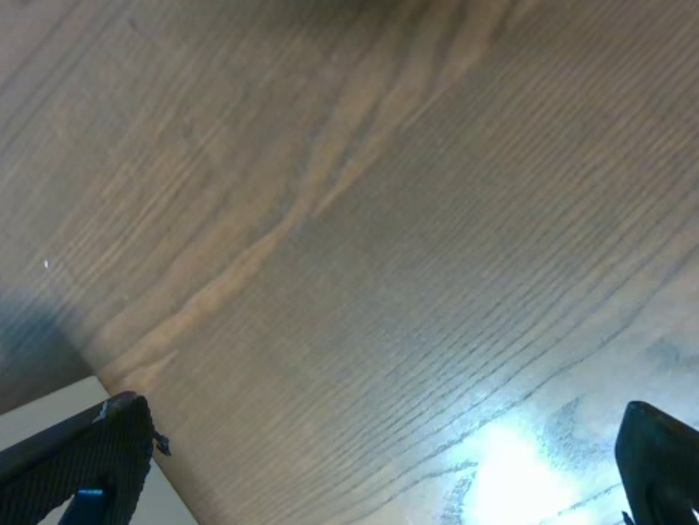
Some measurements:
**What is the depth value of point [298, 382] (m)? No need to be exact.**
0.32 m

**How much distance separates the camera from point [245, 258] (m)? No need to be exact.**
0.32 m

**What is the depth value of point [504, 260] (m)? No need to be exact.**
0.27 m

